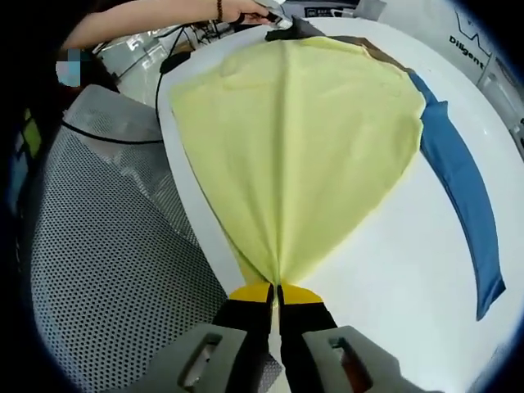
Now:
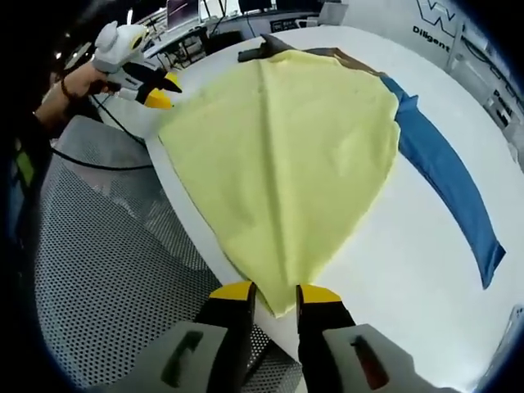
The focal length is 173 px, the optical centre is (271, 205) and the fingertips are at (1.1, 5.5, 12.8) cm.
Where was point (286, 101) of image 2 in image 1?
[307, 84]
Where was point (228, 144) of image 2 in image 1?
[241, 121]
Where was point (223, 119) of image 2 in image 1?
[239, 95]
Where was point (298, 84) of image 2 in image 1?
[322, 70]
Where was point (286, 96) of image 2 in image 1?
[308, 80]
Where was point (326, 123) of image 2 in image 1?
[346, 110]
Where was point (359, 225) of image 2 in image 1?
[365, 223]
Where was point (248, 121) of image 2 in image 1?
[265, 100]
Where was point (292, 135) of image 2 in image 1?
[308, 119]
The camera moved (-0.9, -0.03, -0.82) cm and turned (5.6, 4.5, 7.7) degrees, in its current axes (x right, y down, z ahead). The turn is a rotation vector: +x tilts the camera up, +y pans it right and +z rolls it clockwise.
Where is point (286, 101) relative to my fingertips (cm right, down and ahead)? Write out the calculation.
In image 1: (307, 84)
Lens distortion: too large to triangulate
Estimated depth ≈ 20.2 cm
Right of the camera ≈ 1.9 cm
Down from the camera ≈ -14.0 cm
Offset = (right, down, depth) − fingertips = (1.9, -14.0, 20.2) − (1.1, 5.5, 12.8) = (0.8, -19.5, 7.4) cm
Between the fingers? no
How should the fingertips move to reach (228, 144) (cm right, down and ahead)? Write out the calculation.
In image 1: (241, 121)
Lens distortion: small
Without the rotation = (241, 121) rotated by (-5.6, -4.5, -7.7) degrees = (219, 145)
Shift in x = 219 − 228 = -9 px, too small to triangulate
Estimated depth ≈ 18.5 cm
Right of the camera ≈ -4.9 cm
Down from the camera ≈ -6.9 cm
Offset = (right, down, depth) − fingertips = (-4.9, -6.9, 18.5) − (1.1, 5.5, 12.8) = (-6.0, -12.4, 5.7) cm
Between the fingers? no
